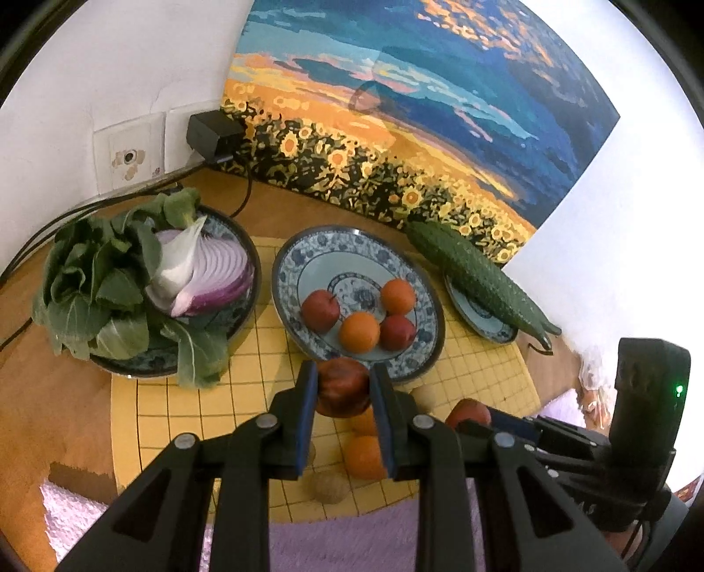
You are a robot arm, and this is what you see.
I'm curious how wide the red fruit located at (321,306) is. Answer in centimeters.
Approximately 2.9cm

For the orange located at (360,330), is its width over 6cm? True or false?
False

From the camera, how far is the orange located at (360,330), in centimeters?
Approximately 20.5cm

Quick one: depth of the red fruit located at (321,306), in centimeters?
Approximately 20.3cm

